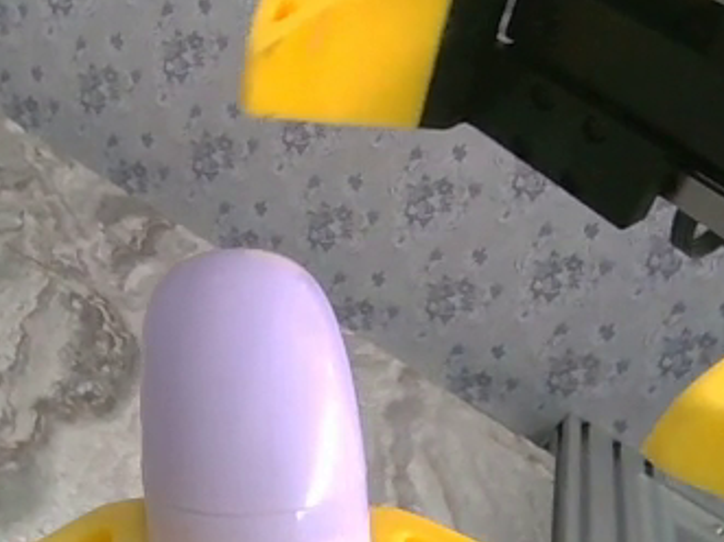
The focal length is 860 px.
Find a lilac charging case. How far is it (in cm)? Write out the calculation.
Location: (259, 481)
Opposite edges: (145, 498), (368, 488)
Apparent size = sqrt((368 - 145)^2 + (498 - 488)^2) = 223 px
True size: about 1.9 cm
Depth = focal length * true size / apparent size = 860 * 1.9 / 223 = 7.3 cm
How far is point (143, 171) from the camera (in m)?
0.762
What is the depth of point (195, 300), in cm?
8.0
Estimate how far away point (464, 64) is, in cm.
21.0
